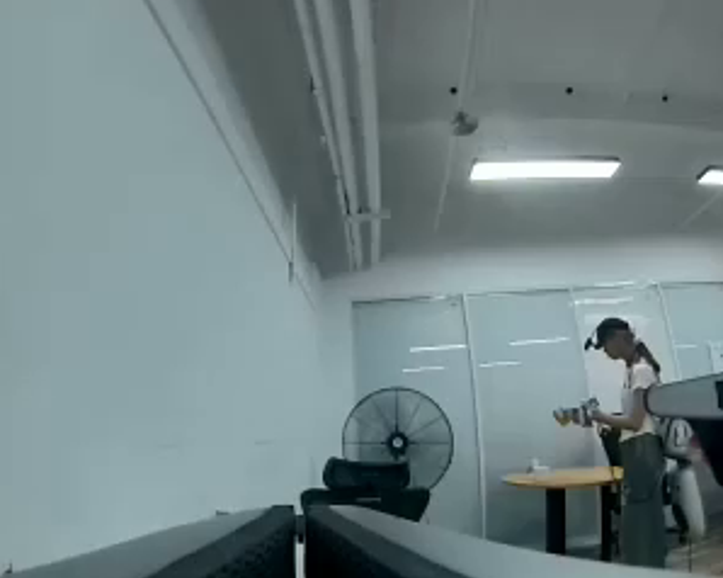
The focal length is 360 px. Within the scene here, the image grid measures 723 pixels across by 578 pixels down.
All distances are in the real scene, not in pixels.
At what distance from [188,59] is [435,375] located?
2.913m

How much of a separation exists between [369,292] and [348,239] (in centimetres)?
64.2

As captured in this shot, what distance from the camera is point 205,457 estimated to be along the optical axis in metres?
0.875

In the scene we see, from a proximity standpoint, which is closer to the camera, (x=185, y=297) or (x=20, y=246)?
(x=20, y=246)

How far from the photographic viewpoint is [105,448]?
50.8 centimetres

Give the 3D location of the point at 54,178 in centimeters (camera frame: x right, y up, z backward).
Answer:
(-48.5, 19.6, -45.9)

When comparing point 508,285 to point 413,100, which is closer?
point 413,100

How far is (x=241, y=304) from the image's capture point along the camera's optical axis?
1303mm

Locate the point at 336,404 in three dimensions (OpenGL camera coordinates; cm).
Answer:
(-20.3, -99.9, -306.5)

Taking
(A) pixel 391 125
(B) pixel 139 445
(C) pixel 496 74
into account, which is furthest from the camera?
(A) pixel 391 125

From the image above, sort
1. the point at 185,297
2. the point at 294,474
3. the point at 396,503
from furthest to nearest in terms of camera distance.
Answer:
1. the point at 294,474
2. the point at 396,503
3. the point at 185,297

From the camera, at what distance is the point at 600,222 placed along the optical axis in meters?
3.726

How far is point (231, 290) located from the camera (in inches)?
47.73

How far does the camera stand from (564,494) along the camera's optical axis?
2240 millimetres

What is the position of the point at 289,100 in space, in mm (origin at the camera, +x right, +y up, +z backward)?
(-470, 1358, -2467)

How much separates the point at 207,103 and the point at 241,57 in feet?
2.244

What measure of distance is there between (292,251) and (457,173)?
80.78 inches

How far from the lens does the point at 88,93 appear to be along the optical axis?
54.0 centimetres

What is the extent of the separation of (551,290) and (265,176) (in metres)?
2.907

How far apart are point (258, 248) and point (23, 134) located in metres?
1.196

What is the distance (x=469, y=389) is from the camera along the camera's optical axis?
3127 millimetres

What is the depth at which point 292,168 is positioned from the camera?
8.360 feet

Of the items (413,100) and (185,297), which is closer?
(185,297)
